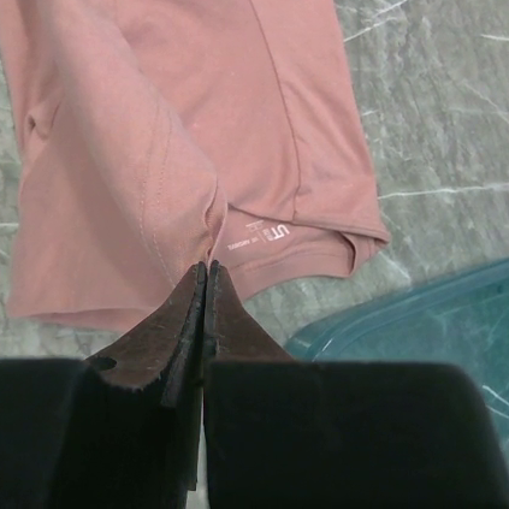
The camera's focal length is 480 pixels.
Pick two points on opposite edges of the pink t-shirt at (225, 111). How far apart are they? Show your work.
Real size ≈ 26.0 cm
Edge pixels: (17, 133), (354, 99)
Size in the image = √((354 - 17)² + (133 - 99)²) = 339 px
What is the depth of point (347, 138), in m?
0.397
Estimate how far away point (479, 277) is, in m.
0.352
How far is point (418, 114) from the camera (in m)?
0.431
